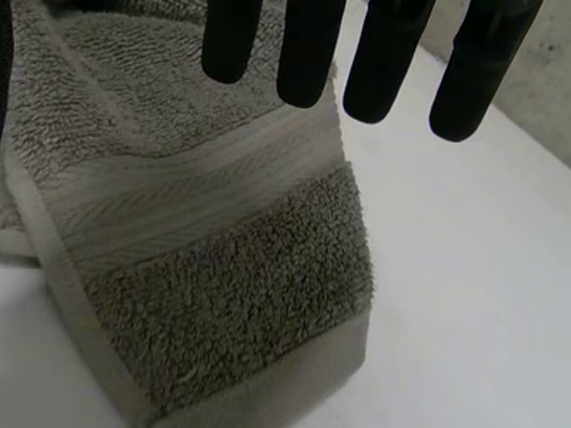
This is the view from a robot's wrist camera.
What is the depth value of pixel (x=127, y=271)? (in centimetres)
17.9 centimetres.
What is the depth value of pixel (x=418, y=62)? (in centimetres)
62.4 centimetres.
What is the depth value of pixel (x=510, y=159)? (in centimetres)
53.5 centimetres.
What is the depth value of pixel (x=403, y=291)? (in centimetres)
27.3 centimetres.
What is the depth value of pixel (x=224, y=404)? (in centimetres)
17.1 centimetres.
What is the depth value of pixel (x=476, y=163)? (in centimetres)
46.7 centimetres.
